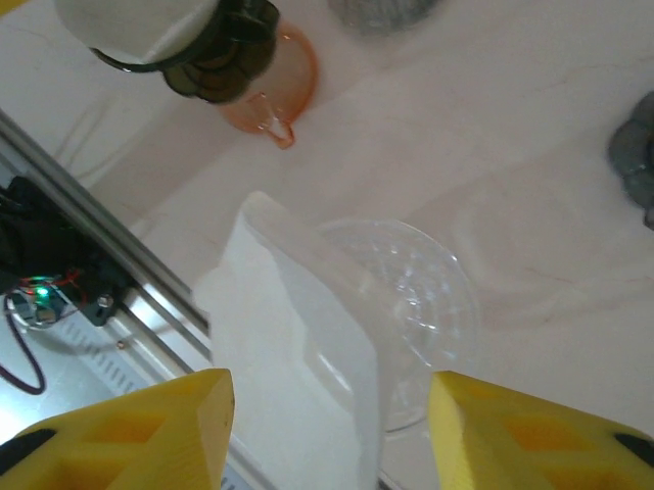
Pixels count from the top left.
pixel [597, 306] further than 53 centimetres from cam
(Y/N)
N.
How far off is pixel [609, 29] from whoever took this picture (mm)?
Relative to the camera, pixel [609, 29] sits at a depth of 303 millimetres.
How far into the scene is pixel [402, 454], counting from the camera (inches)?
Pixel [402, 454] sits 14.0 inches from the camera.
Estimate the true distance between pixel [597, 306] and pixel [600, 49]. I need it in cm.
The estimated distance from pixel [600, 49] to pixel [597, 306] is 19.8 centimetres.
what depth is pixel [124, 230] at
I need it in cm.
The camera is separated from pixel [124, 230] by 43.0 centimetres.
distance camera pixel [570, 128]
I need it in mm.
In this image, the depth of pixel [570, 128] is roughly 311 millimetres.
